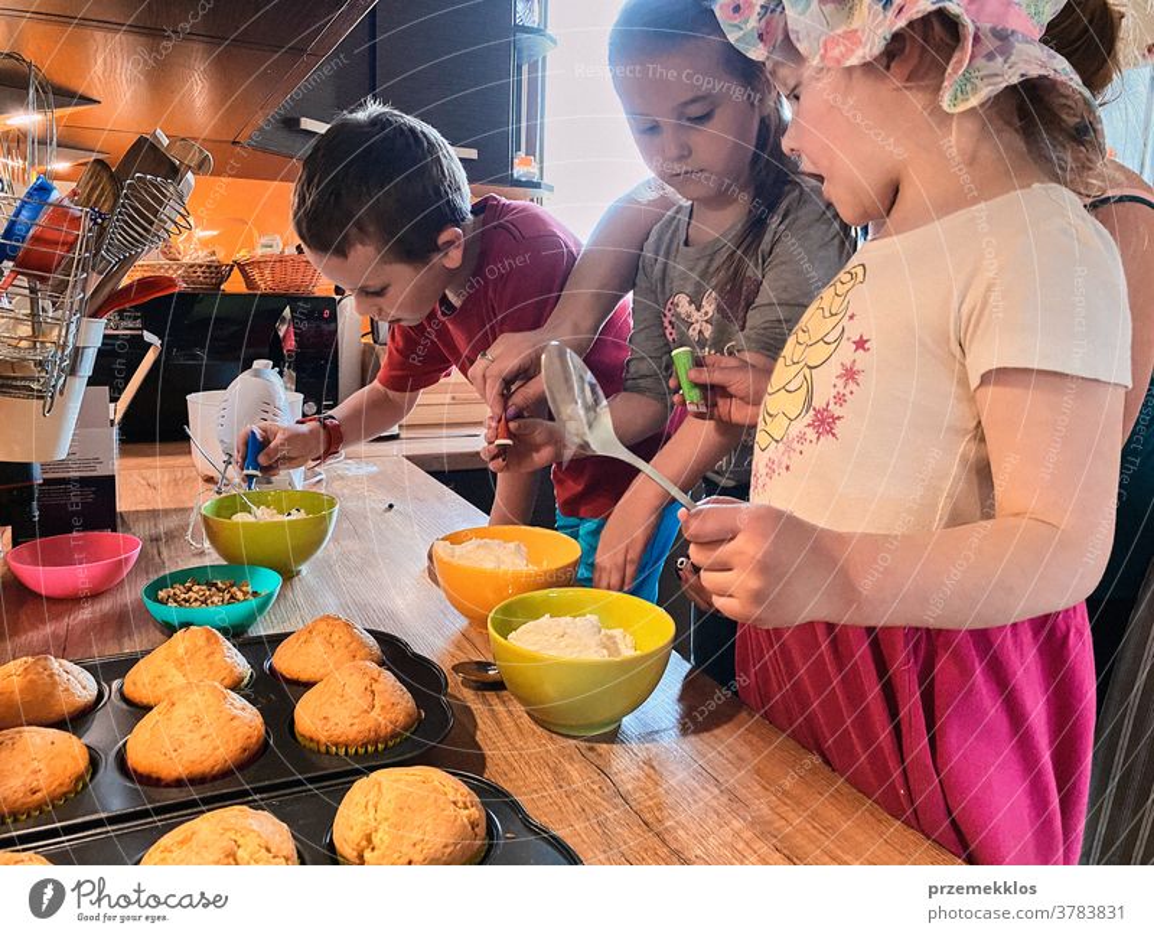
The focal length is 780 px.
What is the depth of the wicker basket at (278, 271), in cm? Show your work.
Opposite edges: (239, 272), (320, 274)
Real size parallel to the image plane ≈ 11.0 cm
Size in pixels = sqrt((320 - 239)^2 + (274 - 272)^2) = 81 px
Distance = focal length * real size / size in pixels = 780 * 11.0 / 81 = 105.9 cm
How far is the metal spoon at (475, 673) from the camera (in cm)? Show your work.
Opposite edges: (454, 674), (501, 674)
Real size parallel to the image plane ≈ 2.4 cm
Size in pixels = 501 - 454 = 47 px
Distance = focal length * real size / size in pixels = 780 * 2.4 / 47 = 39.8 cm
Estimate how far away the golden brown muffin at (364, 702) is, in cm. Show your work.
Opposite edges: (293, 712), (420, 711)
Real size parallel to the image plane ≈ 5.4 cm
Size in pixels = sqrt((420 - 293)^2 + (712 - 711)^2) = 127 px
Distance = focal length * real size / size in pixels = 780 * 5.4 / 127 = 33.2 cm
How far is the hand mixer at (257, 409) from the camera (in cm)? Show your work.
Opposite edges: (223, 462), (299, 395)
Real size parallel to the image plane ≈ 9.9 cm
Size in pixels = sqrt((299 - 223)^2 + (462 - 395)^2) = 101 px
Distance = focal length * real size / size in pixels = 780 * 9.9 / 101 = 76.5 cm
